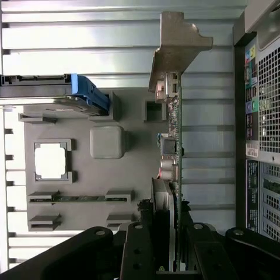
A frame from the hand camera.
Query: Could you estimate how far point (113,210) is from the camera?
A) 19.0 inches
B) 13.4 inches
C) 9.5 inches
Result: B
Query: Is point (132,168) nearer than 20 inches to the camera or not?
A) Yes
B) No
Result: A
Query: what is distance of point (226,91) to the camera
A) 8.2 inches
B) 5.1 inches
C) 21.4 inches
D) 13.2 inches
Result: D
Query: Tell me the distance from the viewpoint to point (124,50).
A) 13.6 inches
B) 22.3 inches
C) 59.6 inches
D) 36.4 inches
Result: A
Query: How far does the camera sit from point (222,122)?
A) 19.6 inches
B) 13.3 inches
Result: B
